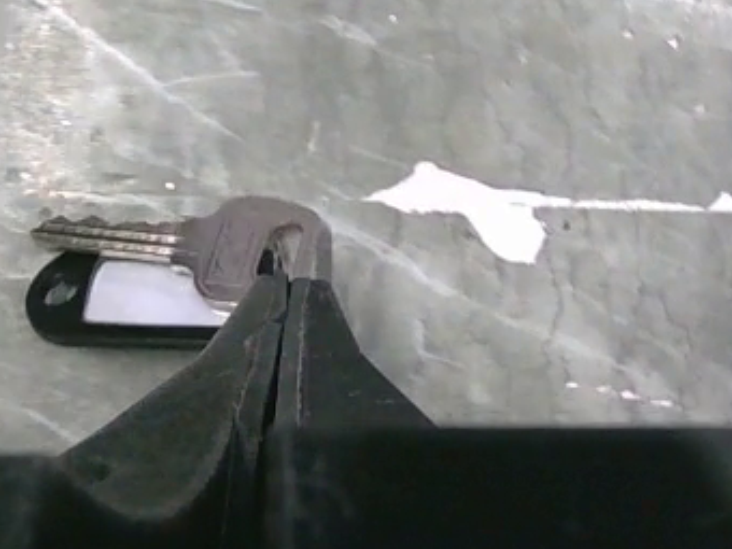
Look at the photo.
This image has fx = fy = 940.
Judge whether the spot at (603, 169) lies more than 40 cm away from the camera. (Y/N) N
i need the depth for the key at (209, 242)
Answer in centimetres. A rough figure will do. 17
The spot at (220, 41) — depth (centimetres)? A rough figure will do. 18
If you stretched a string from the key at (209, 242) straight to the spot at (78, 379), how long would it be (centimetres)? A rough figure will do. 4
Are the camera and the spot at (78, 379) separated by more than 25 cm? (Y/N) N
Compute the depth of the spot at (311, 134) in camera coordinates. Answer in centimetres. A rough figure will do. 18
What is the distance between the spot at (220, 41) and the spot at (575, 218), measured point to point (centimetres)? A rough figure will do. 8
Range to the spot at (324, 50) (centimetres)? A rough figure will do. 18
